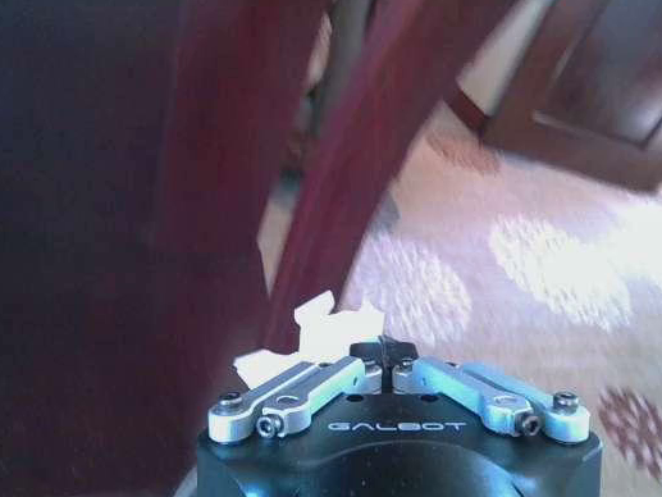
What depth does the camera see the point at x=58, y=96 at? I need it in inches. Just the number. 23.3
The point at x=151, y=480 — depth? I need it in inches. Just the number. 21.4
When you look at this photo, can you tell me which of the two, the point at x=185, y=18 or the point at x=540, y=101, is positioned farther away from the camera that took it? point at x=540, y=101
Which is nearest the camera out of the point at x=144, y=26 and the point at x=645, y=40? point at x=144, y=26
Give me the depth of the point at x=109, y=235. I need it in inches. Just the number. 28.8
